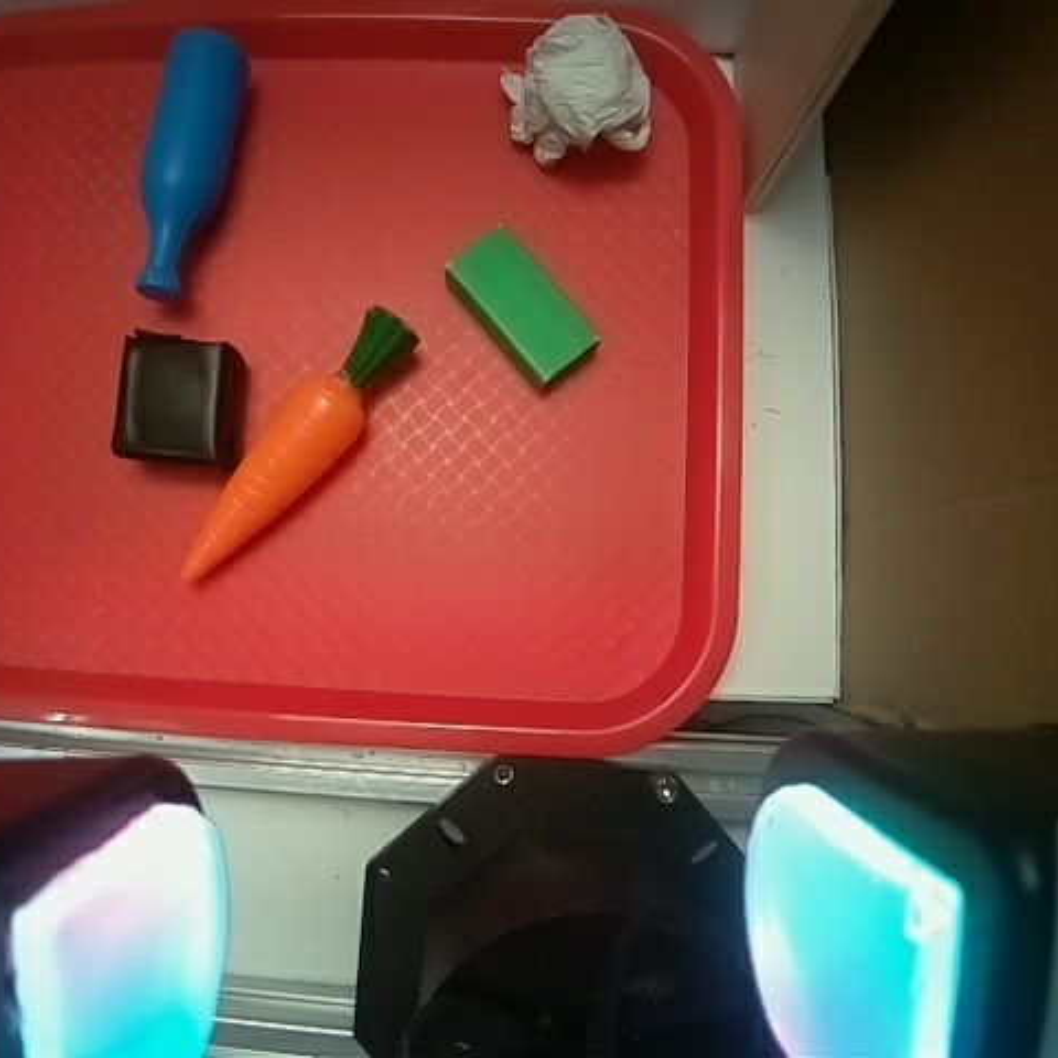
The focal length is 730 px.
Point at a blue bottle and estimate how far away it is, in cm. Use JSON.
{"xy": [192, 153], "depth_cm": 28.3}
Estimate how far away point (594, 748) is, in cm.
27.8
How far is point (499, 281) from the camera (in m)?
0.29
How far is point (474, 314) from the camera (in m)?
0.30
